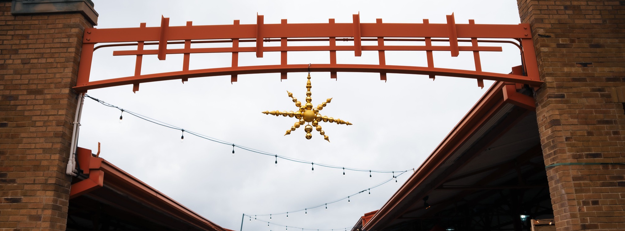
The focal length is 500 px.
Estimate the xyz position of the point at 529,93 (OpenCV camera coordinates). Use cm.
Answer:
(326, -33, 756)

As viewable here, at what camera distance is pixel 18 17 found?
8.19 metres

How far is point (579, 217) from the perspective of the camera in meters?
6.54

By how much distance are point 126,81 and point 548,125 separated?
6224 mm

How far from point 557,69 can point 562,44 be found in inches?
19.3

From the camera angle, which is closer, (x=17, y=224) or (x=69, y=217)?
(x=17, y=224)

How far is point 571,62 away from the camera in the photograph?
24.5 ft

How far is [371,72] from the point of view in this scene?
7.72 meters

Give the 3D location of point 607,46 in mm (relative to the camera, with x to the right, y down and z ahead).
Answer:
(4472, -1045, 7627)

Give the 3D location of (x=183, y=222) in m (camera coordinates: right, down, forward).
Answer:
(-4.09, 3.41, 16.03)

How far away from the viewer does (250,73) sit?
303 inches

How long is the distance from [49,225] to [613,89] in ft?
27.0

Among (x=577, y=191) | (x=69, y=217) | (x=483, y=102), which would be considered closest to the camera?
(x=577, y=191)

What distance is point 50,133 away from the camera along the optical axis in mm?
7372

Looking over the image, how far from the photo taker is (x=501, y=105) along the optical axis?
7560mm

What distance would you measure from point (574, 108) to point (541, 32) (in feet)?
4.25

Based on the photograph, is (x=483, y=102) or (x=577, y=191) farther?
(x=483, y=102)

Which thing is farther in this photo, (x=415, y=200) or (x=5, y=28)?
(x=415, y=200)

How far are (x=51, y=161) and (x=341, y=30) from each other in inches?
185

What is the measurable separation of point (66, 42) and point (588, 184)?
7932 millimetres

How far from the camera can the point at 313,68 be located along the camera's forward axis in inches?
301

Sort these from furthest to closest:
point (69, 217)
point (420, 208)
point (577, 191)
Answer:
point (420, 208) → point (69, 217) → point (577, 191)

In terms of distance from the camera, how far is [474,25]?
802 centimetres
